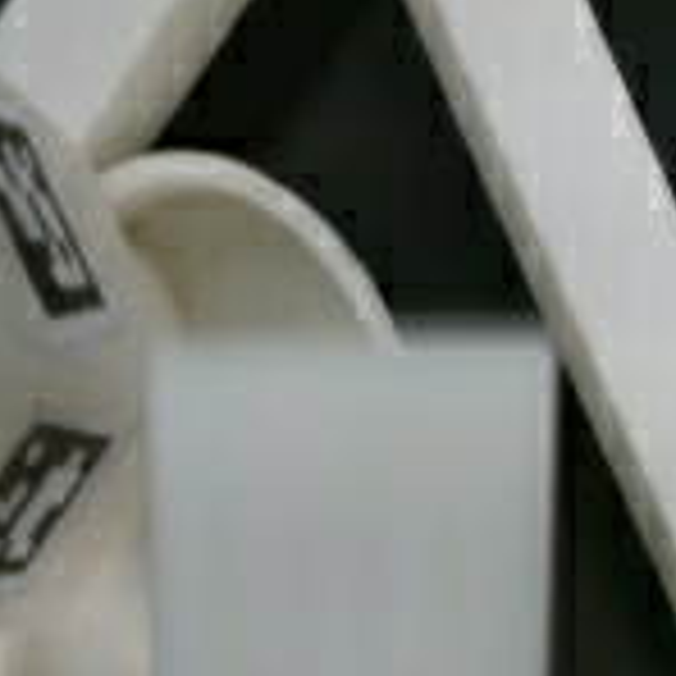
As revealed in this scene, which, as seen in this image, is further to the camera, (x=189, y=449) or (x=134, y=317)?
(x=134, y=317)

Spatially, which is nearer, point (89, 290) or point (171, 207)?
point (89, 290)

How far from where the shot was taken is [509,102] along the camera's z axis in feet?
0.426

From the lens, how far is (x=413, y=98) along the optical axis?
160mm

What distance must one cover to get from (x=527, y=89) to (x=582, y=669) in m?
0.076

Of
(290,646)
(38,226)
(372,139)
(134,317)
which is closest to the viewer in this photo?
(290,646)

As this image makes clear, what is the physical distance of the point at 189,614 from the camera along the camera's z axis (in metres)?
0.074

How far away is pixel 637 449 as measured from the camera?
0.130m

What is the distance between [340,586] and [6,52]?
9.8 centimetres

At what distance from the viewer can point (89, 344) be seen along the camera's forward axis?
104 mm

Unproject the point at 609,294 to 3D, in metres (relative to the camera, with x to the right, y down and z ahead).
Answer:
(0.048, -0.004, 0.129)

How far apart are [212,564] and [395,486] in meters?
0.019

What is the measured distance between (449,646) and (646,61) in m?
0.111

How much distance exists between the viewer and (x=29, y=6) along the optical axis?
135 mm

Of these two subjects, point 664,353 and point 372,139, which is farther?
point 372,139

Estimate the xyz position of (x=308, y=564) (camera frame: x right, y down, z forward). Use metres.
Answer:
(-0.003, 0.013, 0.074)

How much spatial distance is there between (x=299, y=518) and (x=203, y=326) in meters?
0.089

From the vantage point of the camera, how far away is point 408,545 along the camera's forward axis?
7.4 centimetres

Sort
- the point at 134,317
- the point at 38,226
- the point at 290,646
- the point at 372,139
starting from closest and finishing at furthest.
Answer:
the point at 290,646 → the point at 38,226 → the point at 134,317 → the point at 372,139

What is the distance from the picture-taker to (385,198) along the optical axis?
0.161m

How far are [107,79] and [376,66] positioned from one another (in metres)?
0.058

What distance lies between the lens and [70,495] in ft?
0.379

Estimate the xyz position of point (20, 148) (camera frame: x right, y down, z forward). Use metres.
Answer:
(-0.048, -0.016, 0.109)
